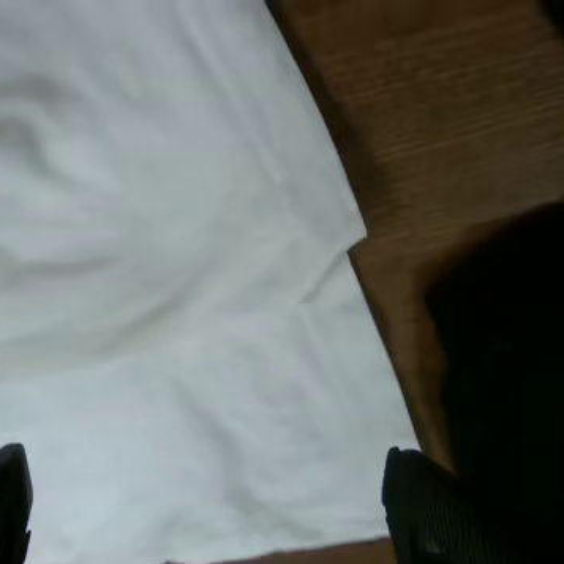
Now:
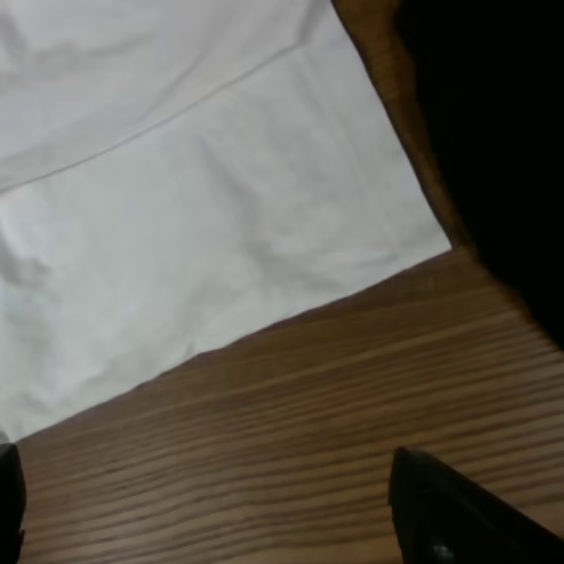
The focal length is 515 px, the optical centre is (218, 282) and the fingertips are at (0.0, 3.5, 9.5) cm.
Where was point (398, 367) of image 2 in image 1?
out of view
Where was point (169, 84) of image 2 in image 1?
[139, 318]
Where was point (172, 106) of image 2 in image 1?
[142, 342]
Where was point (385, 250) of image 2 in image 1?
[378, 512]
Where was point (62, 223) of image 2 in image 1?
[14, 434]
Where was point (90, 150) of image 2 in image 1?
[40, 373]
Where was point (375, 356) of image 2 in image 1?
out of view
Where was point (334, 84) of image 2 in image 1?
[342, 349]
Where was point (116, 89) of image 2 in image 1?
[70, 313]
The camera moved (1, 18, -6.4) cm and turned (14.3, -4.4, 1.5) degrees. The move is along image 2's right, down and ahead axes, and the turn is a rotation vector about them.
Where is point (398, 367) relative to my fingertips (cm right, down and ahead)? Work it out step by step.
Same point in image 1: out of view, so can't triangulate
Estimated depth ~ 27.5 cm
Right of the camera = (x - centre x) * depth / focal length = (398 - 218) * 27.5 / 515 = 9.6 cm
Down from the camera = (y - centre y) * depth / focal length = (367 - 282) * 27.5 / 515 = 4.5 cm
Offset = (right, down, depth) - fingertips = (9.6, 4.5, 27.5) - (0.0, 3.5, 9.5) = (9.6, 1.0, 18.0) cm
Between the fingers? no
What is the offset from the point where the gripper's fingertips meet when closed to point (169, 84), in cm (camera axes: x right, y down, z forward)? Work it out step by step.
Same point in image 1: (139, 318)
Lens distortion: small
Without the rotation = (139, 318) rotated by (-14.3, 4.4, -1.5) degrees = (179, 453)
Disparity in y = 453 - 84 = 369 px
Pixels from centre = 453 - 282 = 171 px
Depth = (focal length * move down - pixels from centre * move ahead) / disparity = (515 * 18 - 171 * (-6.4)) / 369 = (9270 - (-1094.4)) / 369 = 10364.4 / 369 = 28.1 cm
Right of the camera = (x - centre x) * depth / focal length = (169 - 218) * 28.1 / 515 = -2.7 cm
Down from the camera = (y - centre y) * depth / focal length = (84 - 282) * 28.1 / 515 = -10.8 cm
Offset = (right, down, depth) - fingertips = (-2.7, -10.8, 28.1) - (0.0, 3.5, 9.5) = (-2.7, -14.3, 18.6) cm
Between the fingers? no
